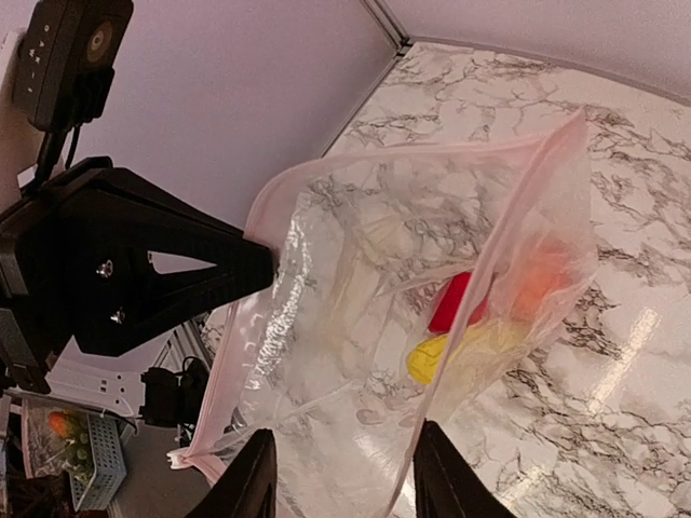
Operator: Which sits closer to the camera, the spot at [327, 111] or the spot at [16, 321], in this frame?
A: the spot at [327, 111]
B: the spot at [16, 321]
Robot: B
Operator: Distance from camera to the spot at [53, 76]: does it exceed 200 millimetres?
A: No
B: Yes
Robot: A
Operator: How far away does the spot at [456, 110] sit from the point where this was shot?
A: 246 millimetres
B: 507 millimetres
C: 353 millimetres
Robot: B
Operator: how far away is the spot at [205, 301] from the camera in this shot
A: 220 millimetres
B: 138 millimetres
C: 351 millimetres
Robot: B
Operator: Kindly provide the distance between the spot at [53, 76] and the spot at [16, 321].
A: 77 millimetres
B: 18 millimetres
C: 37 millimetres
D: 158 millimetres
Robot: A
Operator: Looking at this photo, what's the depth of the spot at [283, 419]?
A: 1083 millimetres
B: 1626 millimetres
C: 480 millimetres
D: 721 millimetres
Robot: C
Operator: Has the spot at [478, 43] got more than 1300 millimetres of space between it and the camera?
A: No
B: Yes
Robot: A
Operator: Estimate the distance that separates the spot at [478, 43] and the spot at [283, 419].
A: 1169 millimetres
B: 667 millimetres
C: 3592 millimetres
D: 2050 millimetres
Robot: B
